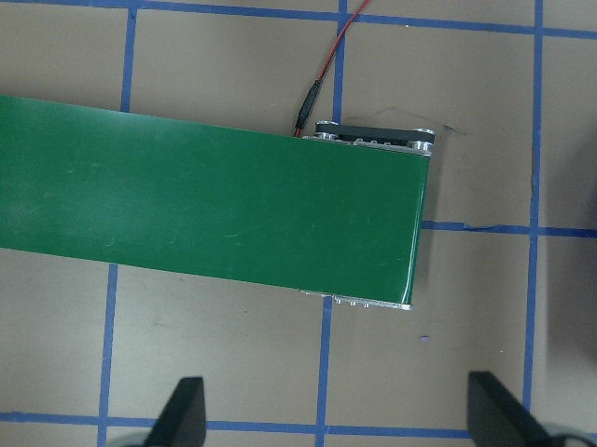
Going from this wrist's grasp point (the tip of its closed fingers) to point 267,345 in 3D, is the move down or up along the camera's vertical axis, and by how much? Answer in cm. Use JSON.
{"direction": "down", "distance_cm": 8.2}

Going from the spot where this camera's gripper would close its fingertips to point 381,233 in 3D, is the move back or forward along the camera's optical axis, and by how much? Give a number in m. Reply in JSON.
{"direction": "forward", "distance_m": 0.272}

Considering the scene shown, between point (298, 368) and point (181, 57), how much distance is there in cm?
38.4

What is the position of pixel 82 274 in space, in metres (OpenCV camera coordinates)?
(-0.251, 0.061, 0.487)

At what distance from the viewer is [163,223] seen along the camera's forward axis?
42.3 cm

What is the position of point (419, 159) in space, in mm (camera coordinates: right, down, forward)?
(115, -61, 432)

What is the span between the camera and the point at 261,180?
429 mm

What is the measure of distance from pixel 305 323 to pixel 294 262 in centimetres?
10.4

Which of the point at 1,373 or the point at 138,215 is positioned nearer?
the point at 138,215

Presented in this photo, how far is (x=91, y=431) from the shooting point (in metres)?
0.483

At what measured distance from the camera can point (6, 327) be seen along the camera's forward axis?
0.482m

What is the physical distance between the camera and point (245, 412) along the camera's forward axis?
0.490 metres

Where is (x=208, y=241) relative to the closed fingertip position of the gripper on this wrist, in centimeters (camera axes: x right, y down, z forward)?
(-10.5, -3.9, 26.5)

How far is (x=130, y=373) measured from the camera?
0.486 metres

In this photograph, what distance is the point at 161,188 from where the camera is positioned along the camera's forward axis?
42.5 centimetres

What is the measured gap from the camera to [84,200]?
42.3 cm

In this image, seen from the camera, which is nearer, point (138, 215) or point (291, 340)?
point (138, 215)

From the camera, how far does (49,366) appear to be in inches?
19.01

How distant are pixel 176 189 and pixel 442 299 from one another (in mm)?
321

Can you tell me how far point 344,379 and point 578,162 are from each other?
14.88 inches

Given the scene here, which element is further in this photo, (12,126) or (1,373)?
(1,373)

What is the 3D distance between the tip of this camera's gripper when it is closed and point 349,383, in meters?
0.361

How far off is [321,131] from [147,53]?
0.740 feet

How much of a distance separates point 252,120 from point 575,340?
459mm

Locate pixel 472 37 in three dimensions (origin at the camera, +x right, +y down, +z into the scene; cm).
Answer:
(20.0, -21.8, 51.2)
